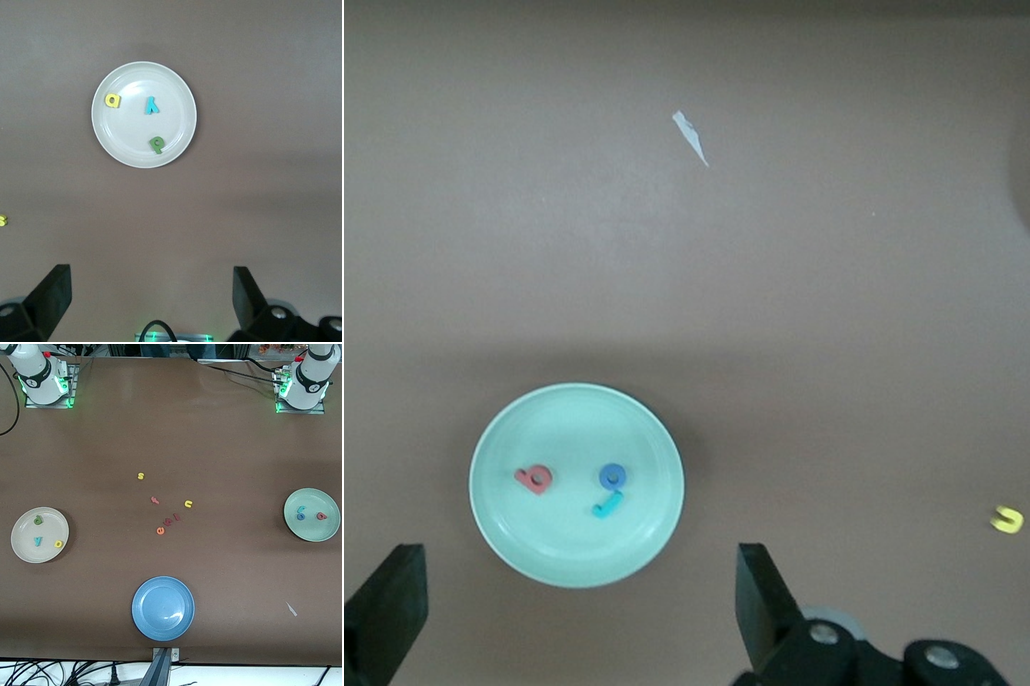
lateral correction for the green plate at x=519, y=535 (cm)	left: 8.3
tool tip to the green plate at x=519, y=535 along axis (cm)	35.6
